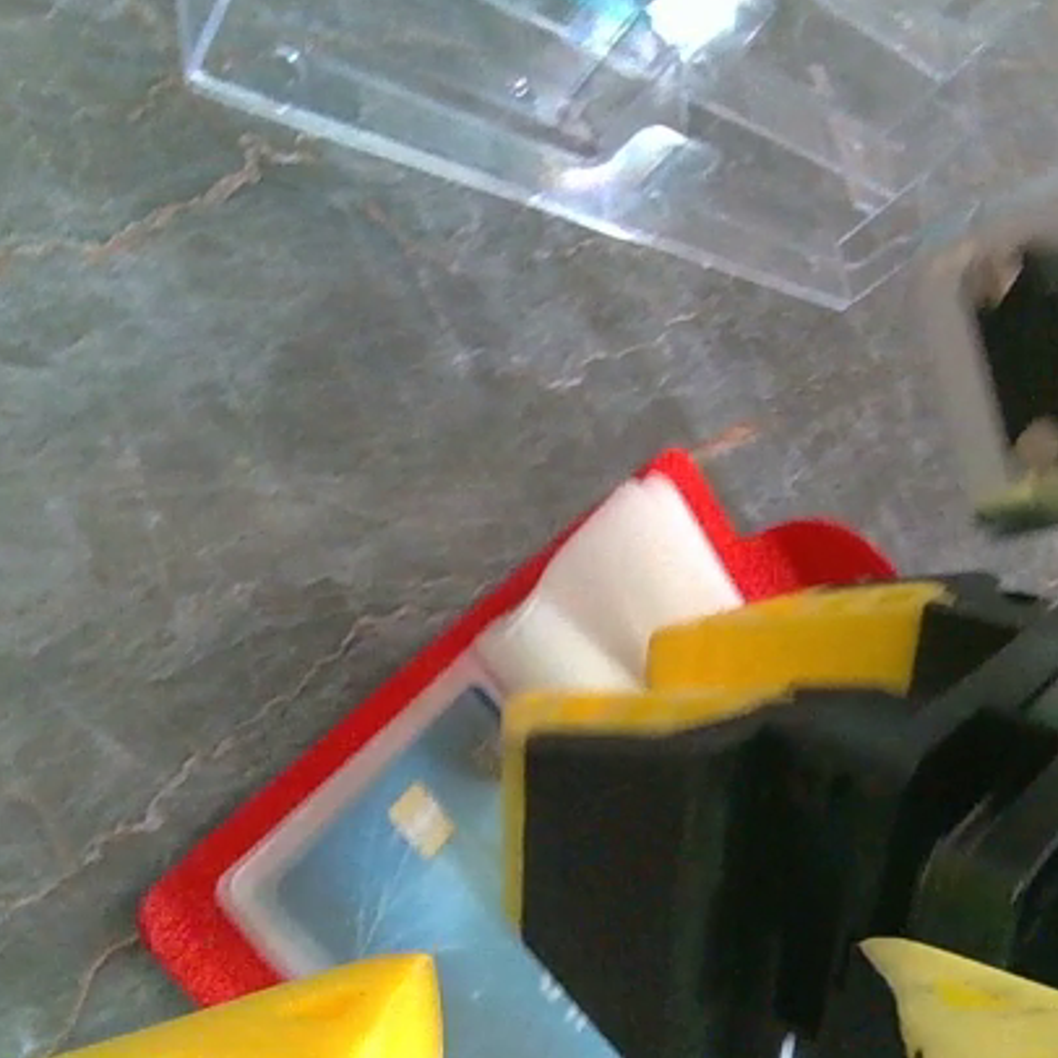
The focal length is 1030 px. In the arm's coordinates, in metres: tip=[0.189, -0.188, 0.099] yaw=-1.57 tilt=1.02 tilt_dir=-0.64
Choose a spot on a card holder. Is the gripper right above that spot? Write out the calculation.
Card holder: pixel (228, 913)
Spot straight below the gripper: (245, 974)
Error right in the image ≈ -0.003 m
Error up in the image ≈ 0.009 m
Image right, in the arm's axes = (cos(yaw), sin(yaw)) = (cos(-1.57), sin(-1.57)) = (0.001, -1.000)
Image up, in the arm's axes = (-sin(yaw), cos(yaw)) = (1.000, 0.001)
Move = error right × image right + error up × image up = -0.003 × (0.001, -1.000) + 0.009 × (1.000, 0.001) = (0.009, 0.003) m
Target = tip + move = (0.189, -0.188) + (0.009, 0.003) = (0.198, -0.185) m
Length of the move = √(0.009² + 0.003²) = 0.009 m
Lined up (within 0.02 m)? 0.009 < 0.02, so yes
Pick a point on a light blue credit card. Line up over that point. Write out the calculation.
Light blue credit card: pixel (394, 902)
Spot straight below the gripper: (245, 974)
Error right in the image ≈ 0.024 m
Error up in the image ≈ 0.011 m
Image right, in the arm's axes = (cos(yaw), sin(yaw)) = (cos(-1.57), sin(-1.57)) = (0.001, -1.000)
Image up, in the arm's axes = (-sin(yaw), cos(yaw)) = (1.000, 0.001)
Move = error right × image right + error up × image up = 0.024 × (0.001, -1.000) + 0.011 × (1.000, 0.001) = (0.011, -0.024) m
Target = tip + move = (0.189, -0.188) + (0.011, -0.024) = (0.200, -0.212) m
Length of the move = √(0.011² + (-0.024)²) = 0.026 m
Lined up to begin with (within 0.02 m)? 0.026 ≥ 0.02, so no
